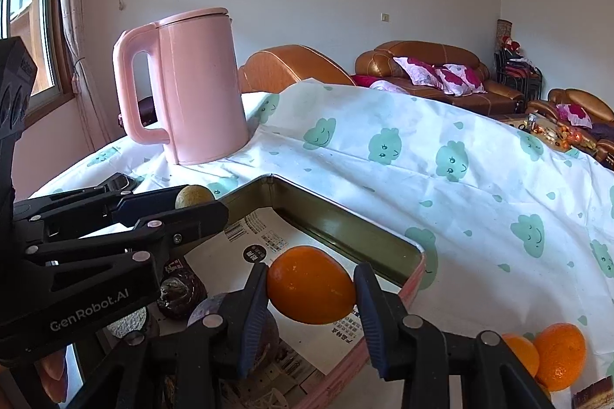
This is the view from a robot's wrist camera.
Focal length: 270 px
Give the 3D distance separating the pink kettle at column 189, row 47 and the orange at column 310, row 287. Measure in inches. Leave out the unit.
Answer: 12.7
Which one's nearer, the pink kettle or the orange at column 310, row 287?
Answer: orange
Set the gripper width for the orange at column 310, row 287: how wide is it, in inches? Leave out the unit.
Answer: 1.6
